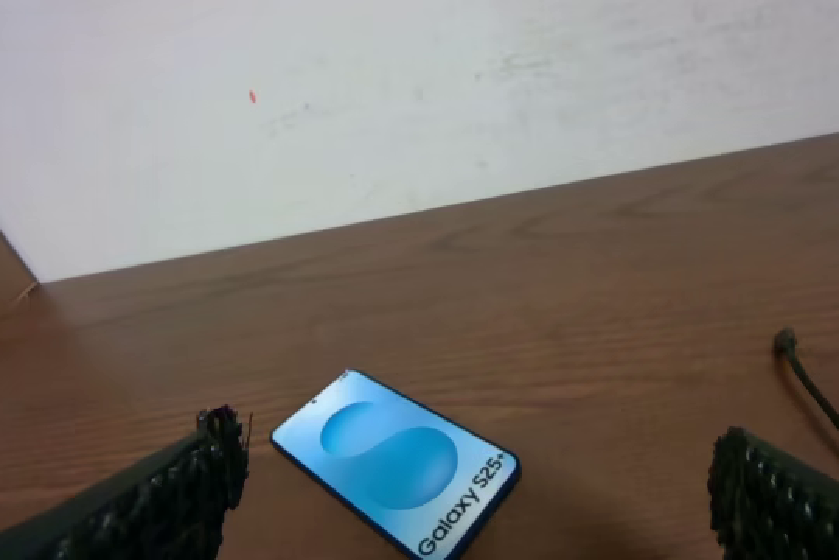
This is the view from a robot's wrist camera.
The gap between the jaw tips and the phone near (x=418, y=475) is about 8.2 in.
